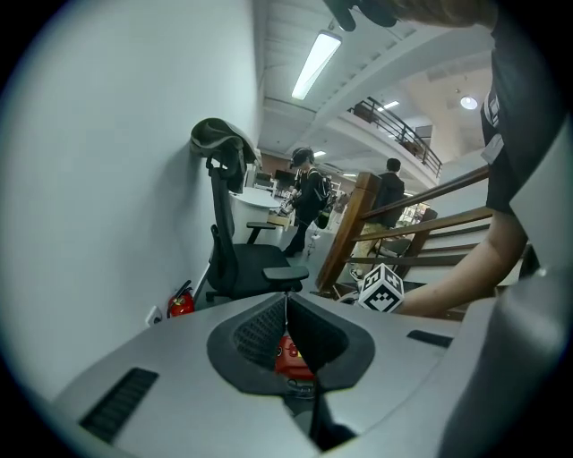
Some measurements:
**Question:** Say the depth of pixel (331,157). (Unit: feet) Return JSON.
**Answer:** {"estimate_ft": 16.2}

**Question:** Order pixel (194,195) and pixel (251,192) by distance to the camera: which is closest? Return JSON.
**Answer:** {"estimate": "pixel (194,195)"}

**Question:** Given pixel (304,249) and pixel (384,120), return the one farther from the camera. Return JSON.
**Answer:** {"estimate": "pixel (384,120)"}

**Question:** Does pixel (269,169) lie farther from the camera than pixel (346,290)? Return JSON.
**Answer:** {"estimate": true}

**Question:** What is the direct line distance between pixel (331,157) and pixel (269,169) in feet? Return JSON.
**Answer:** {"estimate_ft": 8.3}

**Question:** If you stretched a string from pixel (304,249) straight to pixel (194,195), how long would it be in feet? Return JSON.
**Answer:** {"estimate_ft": 6.9}

